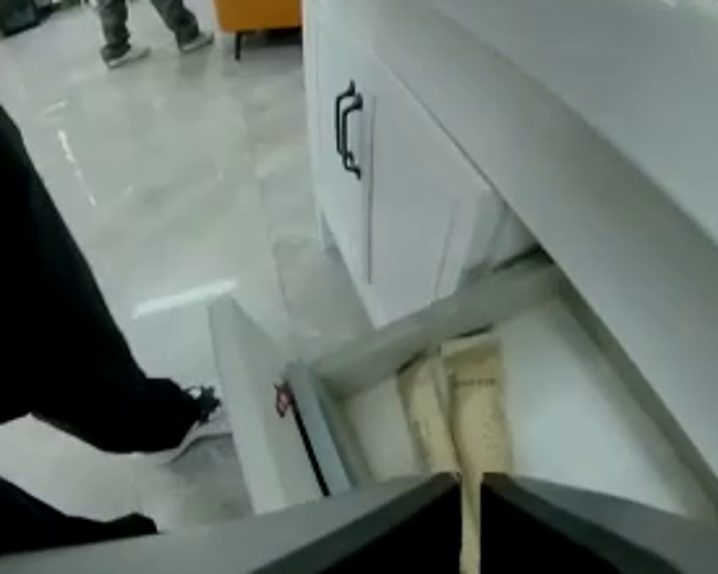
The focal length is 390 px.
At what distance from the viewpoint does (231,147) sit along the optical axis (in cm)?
142.0

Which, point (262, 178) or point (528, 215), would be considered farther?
point (262, 178)

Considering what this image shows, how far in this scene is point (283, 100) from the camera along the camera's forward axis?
1.60 m

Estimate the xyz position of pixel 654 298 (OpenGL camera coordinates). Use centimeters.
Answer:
(11.6, -0.5, -12.8)

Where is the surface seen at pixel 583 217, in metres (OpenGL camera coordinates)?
(0.100, 0.032, -0.157)

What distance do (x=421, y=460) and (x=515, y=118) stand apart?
0.759ft

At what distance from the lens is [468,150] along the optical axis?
0.819 feet

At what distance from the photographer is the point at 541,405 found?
0.26 m

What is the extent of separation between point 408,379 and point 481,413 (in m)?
0.06

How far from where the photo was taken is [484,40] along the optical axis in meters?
0.15

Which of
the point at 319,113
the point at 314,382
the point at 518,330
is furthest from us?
the point at 319,113

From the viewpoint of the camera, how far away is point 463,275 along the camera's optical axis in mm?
320

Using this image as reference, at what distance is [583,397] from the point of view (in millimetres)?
257

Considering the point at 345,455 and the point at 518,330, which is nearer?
the point at 345,455

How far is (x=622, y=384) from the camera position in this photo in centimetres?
25.3

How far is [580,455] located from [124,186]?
5.111 feet

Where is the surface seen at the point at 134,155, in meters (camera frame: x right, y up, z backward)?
(-0.867, 0.484, -1.448)

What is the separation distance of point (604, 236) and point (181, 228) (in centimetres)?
124.5

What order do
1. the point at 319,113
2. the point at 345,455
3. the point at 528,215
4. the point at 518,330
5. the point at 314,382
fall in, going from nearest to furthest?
1. the point at 528,215
2. the point at 345,455
3. the point at 314,382
4. the point at 518,330
5. the point at 319,113

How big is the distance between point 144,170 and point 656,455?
161.7 centimetres

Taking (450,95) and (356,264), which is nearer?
(450,95)

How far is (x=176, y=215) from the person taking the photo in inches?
48.78

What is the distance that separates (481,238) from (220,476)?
2.672 feet
